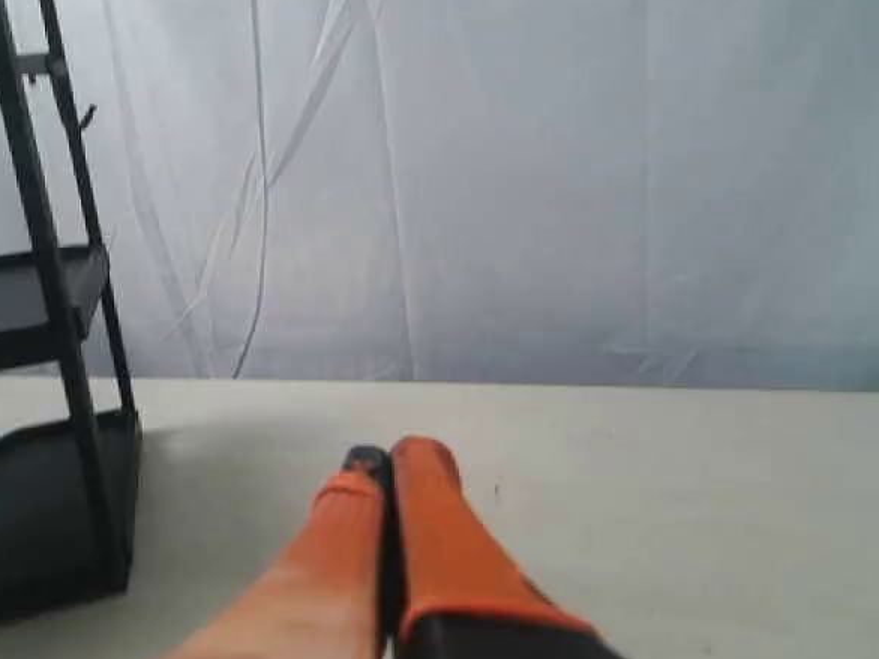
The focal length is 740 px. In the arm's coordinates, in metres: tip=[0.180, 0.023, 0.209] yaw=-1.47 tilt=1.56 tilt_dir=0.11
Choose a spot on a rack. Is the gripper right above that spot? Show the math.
Rack: at (62, 317)
Where the gripper would land: below the image
Offset right in the image ≈ -0.197 m
Offset up in the image ≈ 0.295 m
Image right, in the arm's axes = (cos(yaw), sin(yaw)) = (cos(-1.47), sin(-1.47)) = (0.101, -0.995)
Image up, in the arm's axes = (-sin(yaw), cos(yaw)) = (0.995, 0.101)
Move = offset right * image right + offset up * image up = -0.197 * (0.101, -0.995) + 0.295 * (0.995, 0.101) = (0.274, 0.226) m
Goal = tip + move = (0.180, 0.023) + (0.274, 0.226) = (0.454, 0.249) m
Distance to move = sqrt(0.274^2 + 0.226^2) = 0.355 m
Lined up (within 0.02 m)? 0.355 >= 0.02, so no
